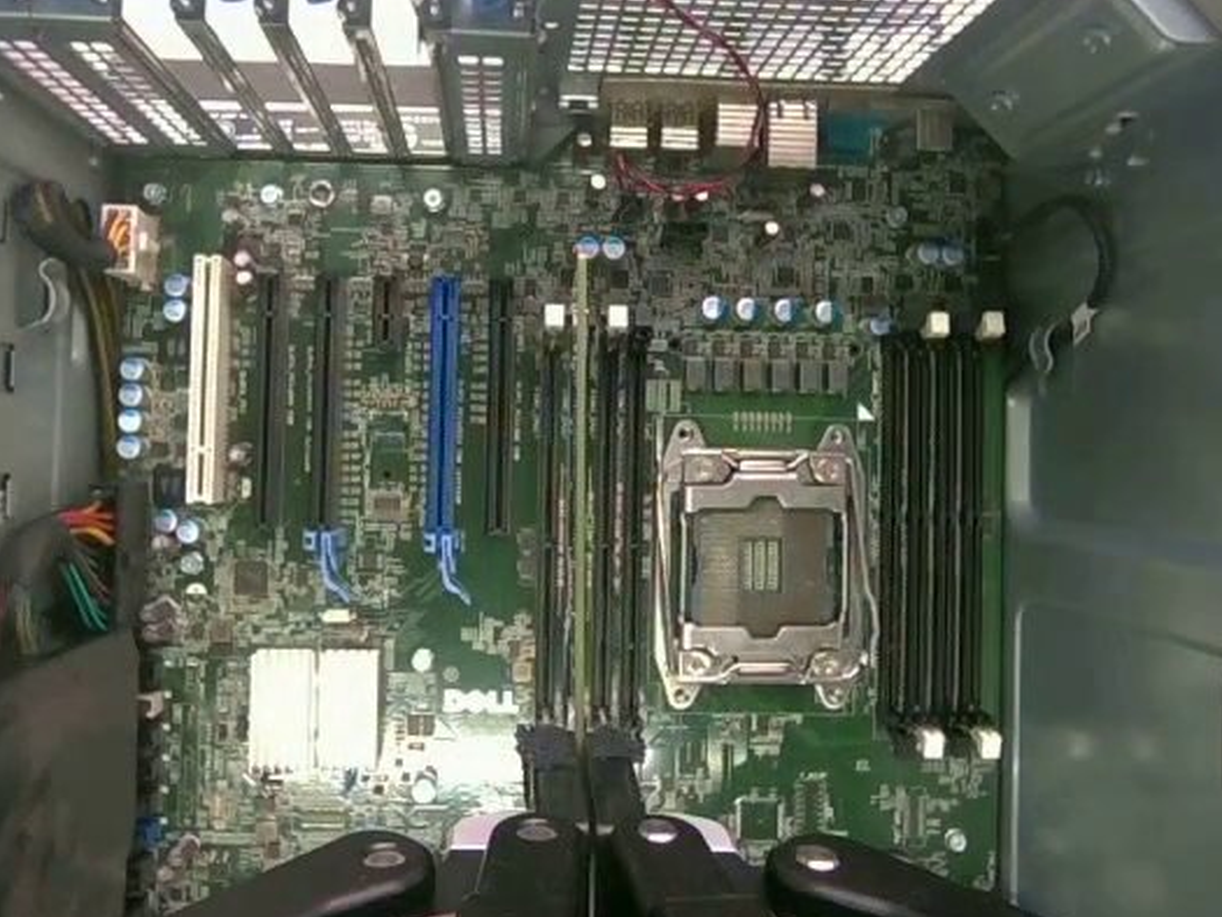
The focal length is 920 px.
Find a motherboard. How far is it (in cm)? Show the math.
Pixel: (501, 452)
Opposite edges: (154, 535), (999, 513)
Size in pixels = √((999 − 154)² + (535 − 513)²) = 845 px
Physical size ≈ 30.4 cm
Depth = focal length × physical size ÷ size in pixels = 920 × 30.4 ÷ 845 = 33.1 cm
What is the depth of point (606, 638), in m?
0.33
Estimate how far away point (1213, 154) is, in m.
0.24
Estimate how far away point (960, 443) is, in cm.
33.4
